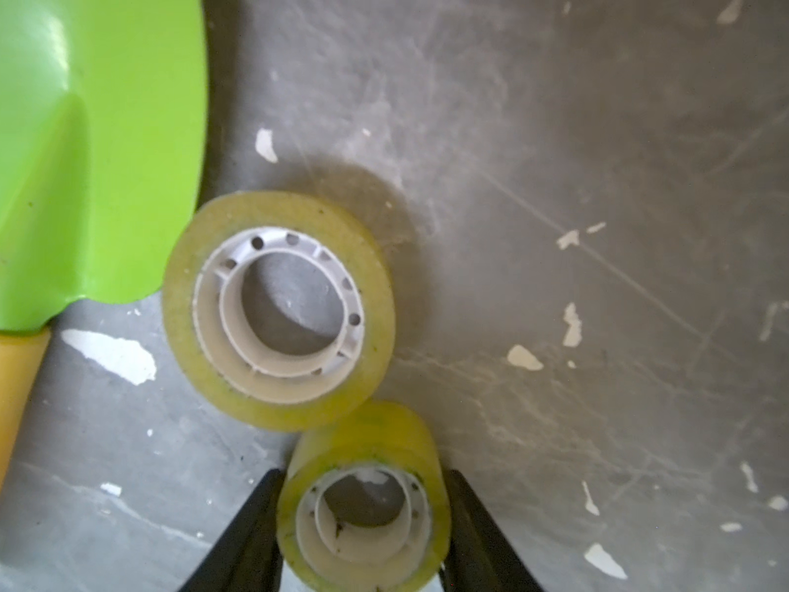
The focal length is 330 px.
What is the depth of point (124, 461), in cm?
10.2
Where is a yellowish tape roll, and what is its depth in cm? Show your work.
Pixel: (378, 447)
Opposite edges: (280, 496), (447, 496)
Span in the image = 447 - 280 = 167 px
Actual span ≈ 3.9 cm
Depth = focal length · actual span / span in the image = 330 · 3.9 / 167 = 7.7 cm
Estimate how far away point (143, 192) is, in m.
0.073
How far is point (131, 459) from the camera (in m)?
0.101
